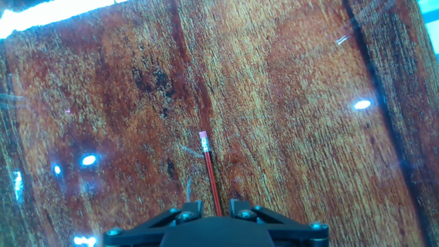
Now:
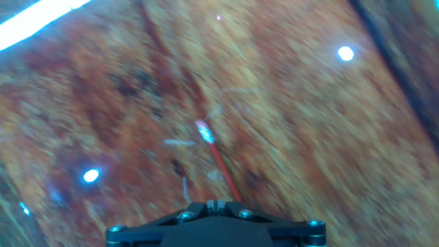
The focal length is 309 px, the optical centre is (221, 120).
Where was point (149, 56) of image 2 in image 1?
[170, 58]
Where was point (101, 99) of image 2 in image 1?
[118, 88]
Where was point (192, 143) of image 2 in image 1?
[190, 149]
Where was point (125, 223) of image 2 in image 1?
[109, 205]
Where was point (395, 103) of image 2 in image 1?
[385, 159]
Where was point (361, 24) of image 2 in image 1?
[369, 79]
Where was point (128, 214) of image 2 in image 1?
[115, 201]
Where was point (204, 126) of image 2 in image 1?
[204, 136]
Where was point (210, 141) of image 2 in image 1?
[207, 152]
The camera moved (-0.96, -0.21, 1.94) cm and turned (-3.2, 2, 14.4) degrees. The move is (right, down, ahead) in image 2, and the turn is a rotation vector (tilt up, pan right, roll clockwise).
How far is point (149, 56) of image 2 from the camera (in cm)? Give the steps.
In image 1: (170, 58)
Lens distortion: small
Corrected for the turn = (170, 58) rotated by (3.2, -2, -14.4) degrees = (142, 56)
Disparity in x = 142 - 149 = -7 px, too small to triangulate
Depth by eye ≈ 28.2 cm
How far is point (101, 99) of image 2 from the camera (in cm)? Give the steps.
In image 1: (118, 88)
Lens distortion: small
Corrected for the turn = (118, 88) rotated by (3.2, -2, -14.4) degrees = (98, 99)
Disparity in x = 98 - 101 = -3 px, too small to triangulate
Depth by eye ≈ 28.5 cm
